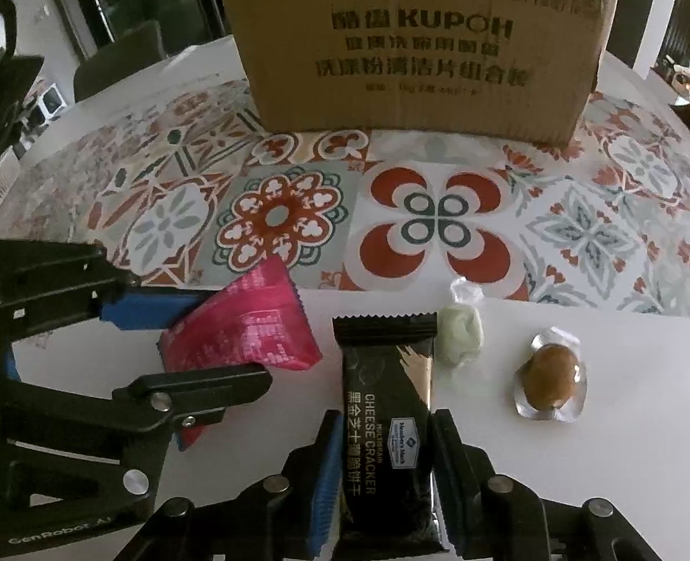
Query: Is there a long black cheese-cracker packet in view? Return a boolean.
Result: true
Query: Is the spot at x=591, y=194 less than 40 centimetres away from where the picture was taken? Return a boolean.
Result: true
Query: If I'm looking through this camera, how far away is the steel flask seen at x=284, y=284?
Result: no steel flask in view
